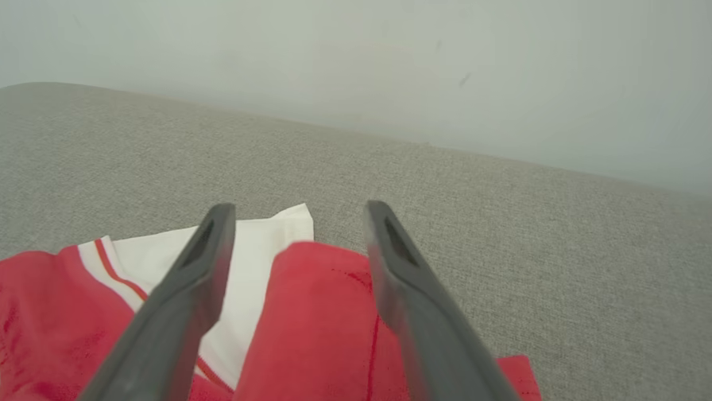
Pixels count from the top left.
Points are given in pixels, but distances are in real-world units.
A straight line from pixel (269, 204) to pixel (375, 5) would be 28.0 cm long.
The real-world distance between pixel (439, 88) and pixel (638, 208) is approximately 25.5 cm.
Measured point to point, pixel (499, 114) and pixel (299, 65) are 24.4 cm apart.
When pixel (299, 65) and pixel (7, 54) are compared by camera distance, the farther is pixel (7, 54).
